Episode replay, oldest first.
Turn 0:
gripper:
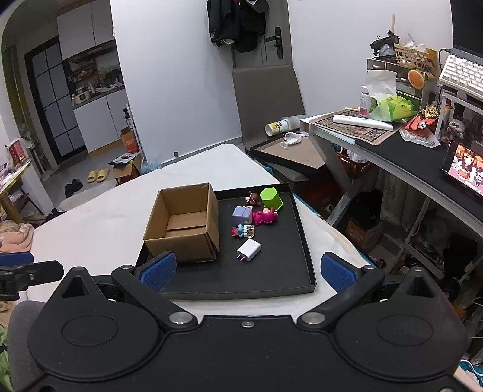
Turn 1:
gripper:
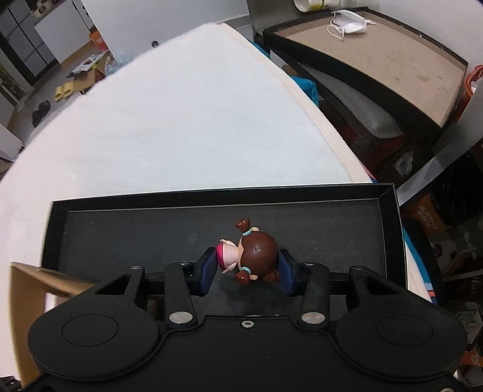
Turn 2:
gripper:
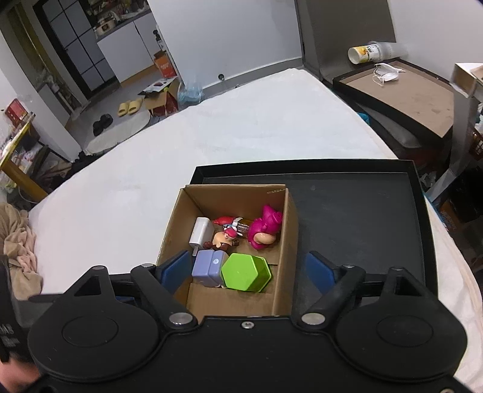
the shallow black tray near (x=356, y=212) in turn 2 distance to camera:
0.339m
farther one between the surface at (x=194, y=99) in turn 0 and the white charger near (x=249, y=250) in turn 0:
The surface at (x=194, y=99) in turn 0
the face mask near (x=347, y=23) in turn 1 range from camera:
0.356m
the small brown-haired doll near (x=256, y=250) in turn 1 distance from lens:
0.128m
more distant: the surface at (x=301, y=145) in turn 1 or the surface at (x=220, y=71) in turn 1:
The surface at (x=220, y=71) in turn 1
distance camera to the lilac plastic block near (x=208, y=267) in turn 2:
0.296m
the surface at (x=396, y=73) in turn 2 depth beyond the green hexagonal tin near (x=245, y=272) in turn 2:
0.247m
